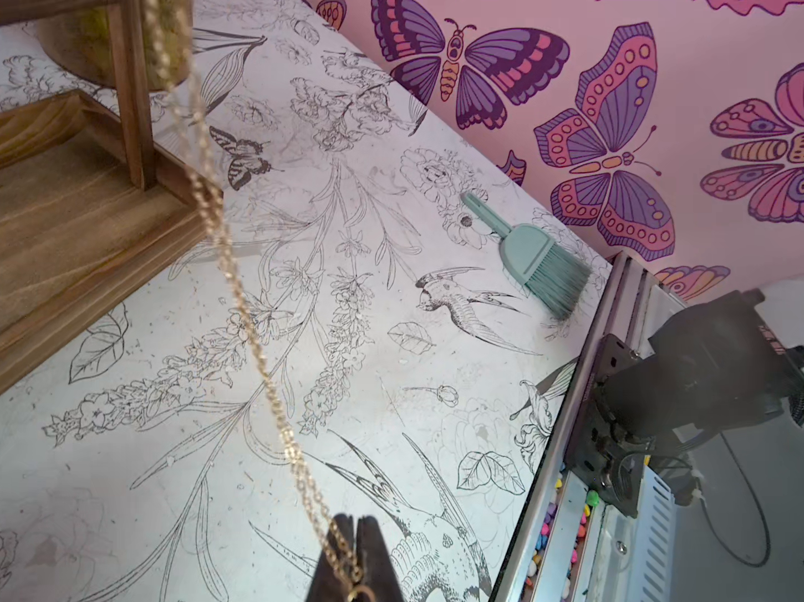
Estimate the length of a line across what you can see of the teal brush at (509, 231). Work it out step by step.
Real span ≈ 19.4 cm
Edge pixels: (467, 191), (579, 298)
Span in pixels = √((579 - 467)² + (298 - 191)²) = 155 px
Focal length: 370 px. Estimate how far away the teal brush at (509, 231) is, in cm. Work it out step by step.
Depth = focal length · real span / span in pixels = 370 · 19.4 / 155 = 46.3 cm
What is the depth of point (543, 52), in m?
0.524
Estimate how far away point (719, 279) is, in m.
0.533
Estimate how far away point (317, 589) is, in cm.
6.9
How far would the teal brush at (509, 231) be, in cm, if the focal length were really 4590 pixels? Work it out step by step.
Depth = focal length · real span / span in pixels = 4590 · 19.4 / 155 = 574.5 cm
